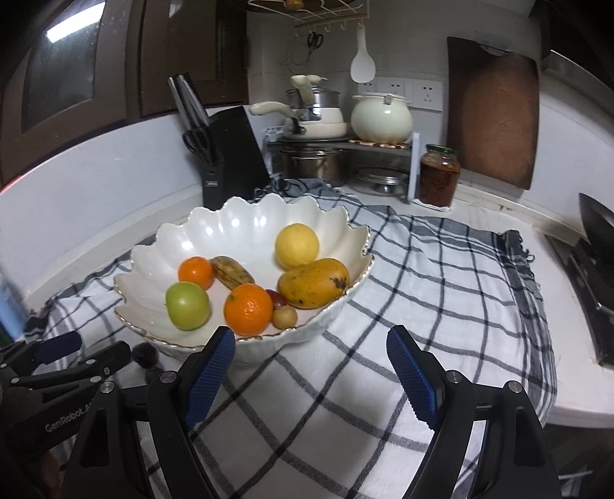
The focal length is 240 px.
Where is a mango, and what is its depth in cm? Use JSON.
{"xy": [307, 286], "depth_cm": 21.9}
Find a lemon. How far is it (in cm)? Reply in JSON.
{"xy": [297, 245], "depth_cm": 26.6}
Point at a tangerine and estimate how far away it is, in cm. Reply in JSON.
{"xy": [248, 307], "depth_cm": 19.5}
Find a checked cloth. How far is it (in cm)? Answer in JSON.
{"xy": [321, 420], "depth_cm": 15.1}
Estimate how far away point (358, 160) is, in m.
0.666
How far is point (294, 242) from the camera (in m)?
0.267
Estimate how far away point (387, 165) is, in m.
0.646
